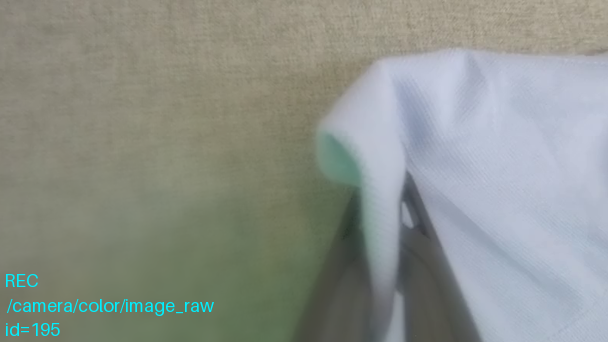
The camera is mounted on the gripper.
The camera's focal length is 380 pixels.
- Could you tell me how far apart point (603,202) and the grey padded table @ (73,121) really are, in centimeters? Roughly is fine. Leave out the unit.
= 17
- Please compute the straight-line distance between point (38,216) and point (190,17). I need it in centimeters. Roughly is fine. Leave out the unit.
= 7
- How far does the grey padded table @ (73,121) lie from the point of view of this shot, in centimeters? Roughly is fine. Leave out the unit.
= 11
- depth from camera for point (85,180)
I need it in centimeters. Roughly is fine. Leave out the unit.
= 11
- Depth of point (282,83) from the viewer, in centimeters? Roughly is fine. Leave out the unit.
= 11
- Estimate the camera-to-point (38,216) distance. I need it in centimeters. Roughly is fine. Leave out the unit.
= 11
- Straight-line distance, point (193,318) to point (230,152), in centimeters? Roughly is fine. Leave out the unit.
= 5
